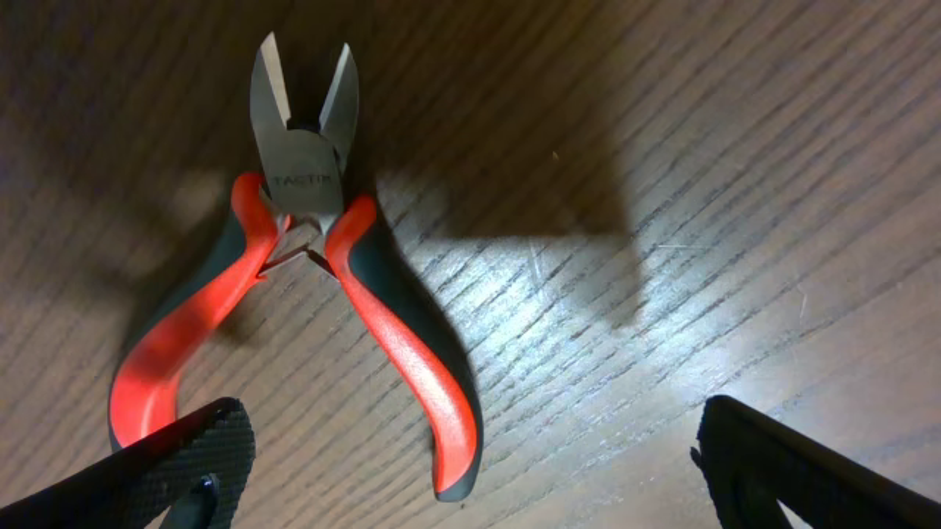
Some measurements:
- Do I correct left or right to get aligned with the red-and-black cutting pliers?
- Left
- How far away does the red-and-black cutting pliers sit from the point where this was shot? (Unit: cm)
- 8.1cm
